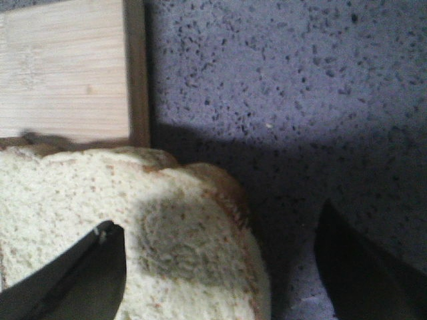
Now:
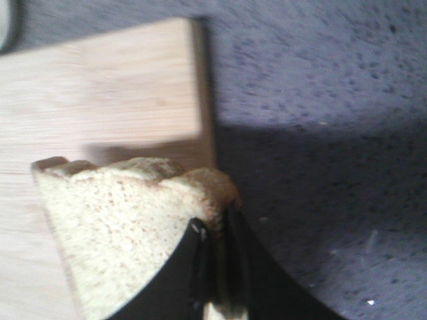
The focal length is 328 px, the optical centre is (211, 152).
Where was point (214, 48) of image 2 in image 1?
[155, 29]
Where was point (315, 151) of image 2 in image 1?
[260, 158]
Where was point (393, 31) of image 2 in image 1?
[355, 21]
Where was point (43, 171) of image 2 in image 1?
moved
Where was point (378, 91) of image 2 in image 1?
[333, 91]
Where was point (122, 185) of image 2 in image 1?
moved
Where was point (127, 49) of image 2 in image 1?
[54, 23]
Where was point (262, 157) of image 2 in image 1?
[202, 160]
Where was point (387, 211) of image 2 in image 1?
hidden
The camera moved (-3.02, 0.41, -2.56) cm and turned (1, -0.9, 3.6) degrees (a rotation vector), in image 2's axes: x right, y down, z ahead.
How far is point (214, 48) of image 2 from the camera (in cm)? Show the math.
Same point in image 1: (155, 29)
Lens distortion: small
With the camera's turn undone = (155, 29) rotated by (-1, 0.9, -3.6) degrees = (153, 39)
Disparity in x = 153 - 214 = -61 px
Pixels from centre = 153 - 211 = -58 px
Depth = (focal length * move right - pixels from centre * move ahead) / disparity = (328 * (-3.02) - (-58) * (-2.56)) / (-61) = (-990.56 - 148.48) / (-61) = -1139.04 / (-61) = 18.7 cm
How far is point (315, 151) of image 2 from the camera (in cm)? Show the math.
Same point in image 1: (260, 158)
Lens distortion: small
With the camera's turn undone = (260, 158) rotated by (-1, 0.9, -3.6) degrees = (266, 160)
Disparity in x = 266 - 315 = -49 px
Pixels from centre = 266 - 211 = 55 px
Depth = (focal length * move right - pixels from centre * move ahead) / disparity = (328 * (-3.02) - 55 * (-2.56)) / (-49) = (-990.56 - (-140.8)) / (-49) = -849.76 / (-49) = 17.3 cm
